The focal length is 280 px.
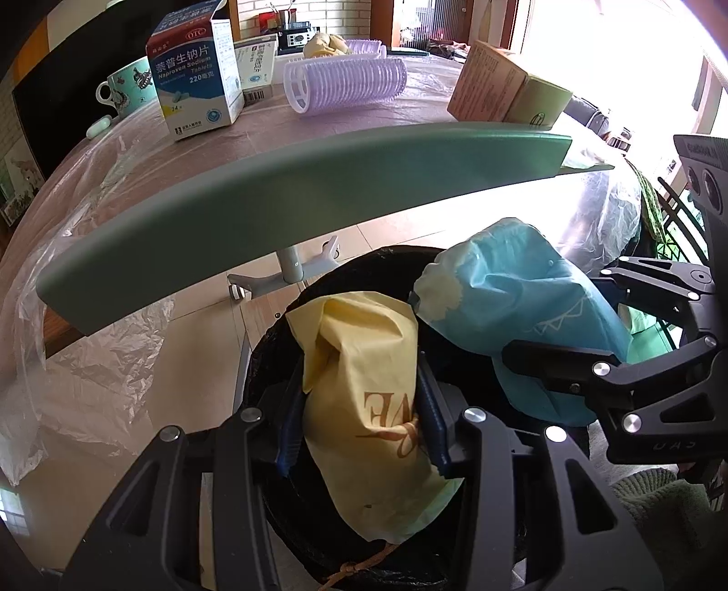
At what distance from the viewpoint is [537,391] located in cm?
11.1

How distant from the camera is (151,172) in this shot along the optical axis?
0.114 metres

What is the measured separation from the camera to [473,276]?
11.7 cm

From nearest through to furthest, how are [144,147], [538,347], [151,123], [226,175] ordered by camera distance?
[226,175] < [538,347] < [144,147] < [151,123]

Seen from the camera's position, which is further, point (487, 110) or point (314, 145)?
point (487, 110)

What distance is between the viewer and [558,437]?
0.062 metres

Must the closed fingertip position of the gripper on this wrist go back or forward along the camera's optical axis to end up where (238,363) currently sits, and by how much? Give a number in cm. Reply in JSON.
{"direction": "forward", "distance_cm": 68.3}

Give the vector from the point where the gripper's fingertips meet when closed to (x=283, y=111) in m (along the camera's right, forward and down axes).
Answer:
(-0.051, 0.019, -0.157)

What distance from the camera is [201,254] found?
85 millimetres

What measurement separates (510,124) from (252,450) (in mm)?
176

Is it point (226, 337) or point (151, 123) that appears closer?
point (151, 123)

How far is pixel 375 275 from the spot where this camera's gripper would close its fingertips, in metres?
0.086

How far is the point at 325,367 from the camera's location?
0.285ft

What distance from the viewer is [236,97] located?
140 mm

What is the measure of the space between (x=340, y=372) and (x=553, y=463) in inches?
2.71

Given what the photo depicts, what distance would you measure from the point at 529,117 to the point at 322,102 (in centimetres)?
11.8

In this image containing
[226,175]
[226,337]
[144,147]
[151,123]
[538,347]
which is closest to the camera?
[226,175]

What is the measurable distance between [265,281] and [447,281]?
0.756 metres

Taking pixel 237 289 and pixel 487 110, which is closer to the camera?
pixel 487 110

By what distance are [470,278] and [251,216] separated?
92 millimetres

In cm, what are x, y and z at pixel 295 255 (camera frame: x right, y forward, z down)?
(-17.3, 72.6, -11.0)

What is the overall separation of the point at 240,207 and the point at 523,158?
5.63 inches

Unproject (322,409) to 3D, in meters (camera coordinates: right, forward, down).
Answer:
(-0.012, 0.082, 0.035)

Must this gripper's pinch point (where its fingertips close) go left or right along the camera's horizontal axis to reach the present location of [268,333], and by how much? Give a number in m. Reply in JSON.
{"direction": "left", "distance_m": 0.059}

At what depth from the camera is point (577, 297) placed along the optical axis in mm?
97

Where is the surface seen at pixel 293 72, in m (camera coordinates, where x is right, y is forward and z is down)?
(-0.039, 0.121, -0.131)

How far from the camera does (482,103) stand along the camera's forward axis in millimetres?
120
